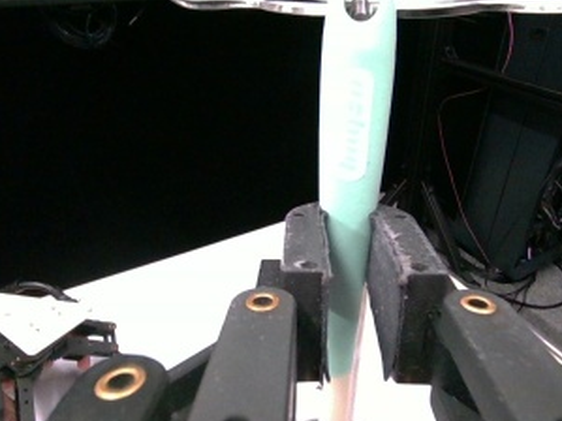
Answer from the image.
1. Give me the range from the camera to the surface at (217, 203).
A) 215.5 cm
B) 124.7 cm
B
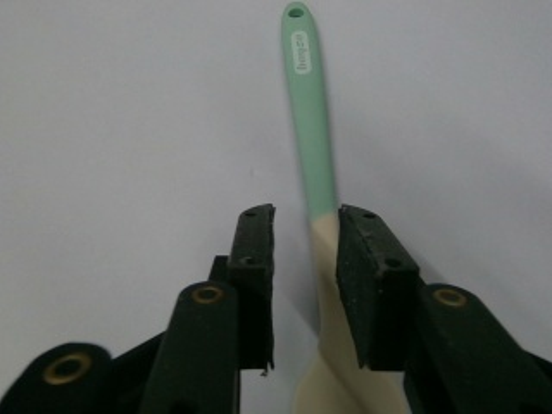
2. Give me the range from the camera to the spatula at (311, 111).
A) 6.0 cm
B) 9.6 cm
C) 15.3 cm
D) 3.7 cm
C
